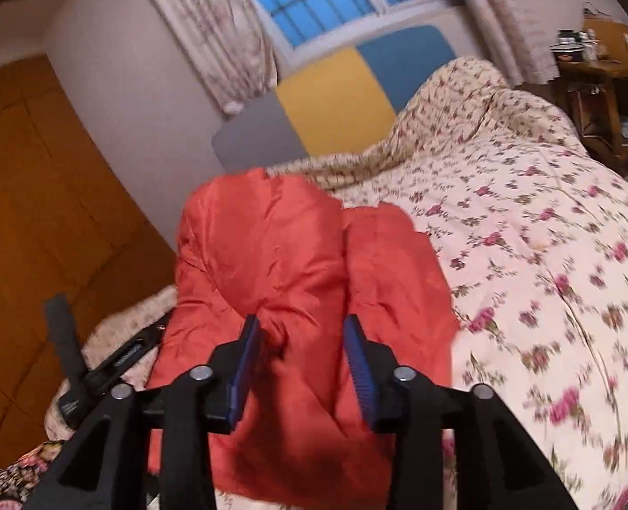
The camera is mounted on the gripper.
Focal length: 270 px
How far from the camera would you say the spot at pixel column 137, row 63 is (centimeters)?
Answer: ~104.1 cm
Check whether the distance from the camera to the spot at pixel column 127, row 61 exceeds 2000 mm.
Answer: no
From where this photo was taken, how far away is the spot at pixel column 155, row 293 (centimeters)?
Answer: ~158.6 cm
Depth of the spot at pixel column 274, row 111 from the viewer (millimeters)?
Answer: ~986 mm
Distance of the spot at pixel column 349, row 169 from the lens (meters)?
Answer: ~0.944 m
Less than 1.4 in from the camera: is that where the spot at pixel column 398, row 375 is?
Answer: no
